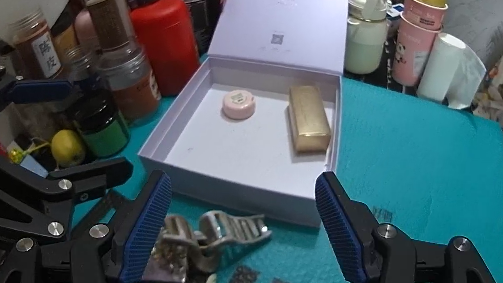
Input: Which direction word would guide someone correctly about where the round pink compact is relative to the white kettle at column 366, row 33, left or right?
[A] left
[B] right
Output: A
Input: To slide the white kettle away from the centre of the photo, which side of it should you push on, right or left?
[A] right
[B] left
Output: B
